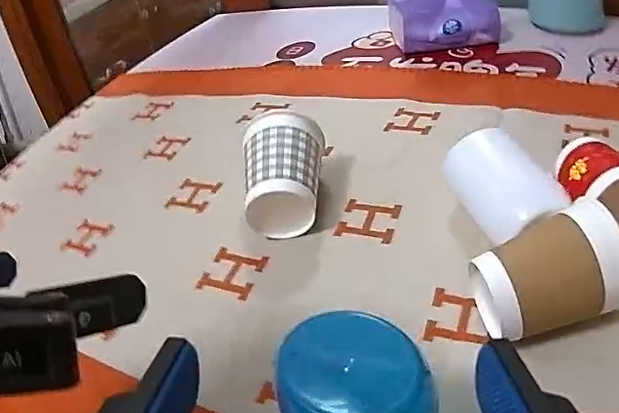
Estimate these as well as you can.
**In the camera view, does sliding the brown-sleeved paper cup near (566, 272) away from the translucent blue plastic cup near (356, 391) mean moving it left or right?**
Right.

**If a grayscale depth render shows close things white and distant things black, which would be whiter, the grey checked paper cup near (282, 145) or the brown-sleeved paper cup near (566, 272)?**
The brown-sleeved paper cup.

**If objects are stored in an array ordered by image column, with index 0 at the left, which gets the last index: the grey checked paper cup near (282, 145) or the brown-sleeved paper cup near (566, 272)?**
The brown-sleeved paper cup.

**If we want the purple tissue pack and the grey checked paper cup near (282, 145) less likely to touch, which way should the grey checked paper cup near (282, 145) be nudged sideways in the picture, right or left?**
Left.

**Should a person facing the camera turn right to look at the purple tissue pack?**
No.

